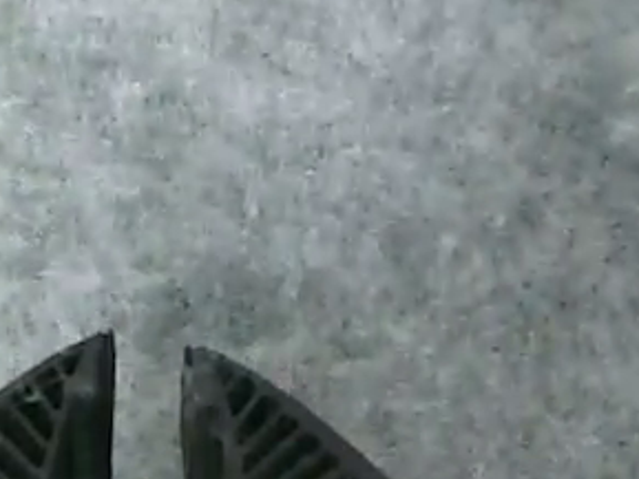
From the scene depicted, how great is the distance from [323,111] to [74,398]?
0.056 metres

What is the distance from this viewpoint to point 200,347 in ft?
0.420

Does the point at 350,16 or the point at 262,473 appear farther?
the point at 350,16

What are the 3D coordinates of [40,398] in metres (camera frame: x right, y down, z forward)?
(-0.032, 0.018, 0.111)

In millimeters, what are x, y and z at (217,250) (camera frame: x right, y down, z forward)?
(-14, 2, 138)

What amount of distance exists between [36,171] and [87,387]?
0.127 ft

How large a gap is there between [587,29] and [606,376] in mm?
49

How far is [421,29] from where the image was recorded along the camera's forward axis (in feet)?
0.477

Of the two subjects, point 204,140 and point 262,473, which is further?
point 204,140

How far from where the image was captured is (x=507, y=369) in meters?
0.142

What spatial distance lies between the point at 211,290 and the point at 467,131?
0.043 metres

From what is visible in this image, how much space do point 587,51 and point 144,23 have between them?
2.50 inches

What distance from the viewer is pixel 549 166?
5.71 inches

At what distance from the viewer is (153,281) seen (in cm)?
13.7

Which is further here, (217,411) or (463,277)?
(463,277)

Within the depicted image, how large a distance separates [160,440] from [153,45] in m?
0.056

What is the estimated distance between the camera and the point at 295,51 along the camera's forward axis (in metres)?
0.143

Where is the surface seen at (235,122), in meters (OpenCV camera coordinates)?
(-0.012, -0.017, 0.141)

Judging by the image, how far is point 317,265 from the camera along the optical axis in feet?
0.459

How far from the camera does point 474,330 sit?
0.466 ft

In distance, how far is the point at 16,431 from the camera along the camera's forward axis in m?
0.107
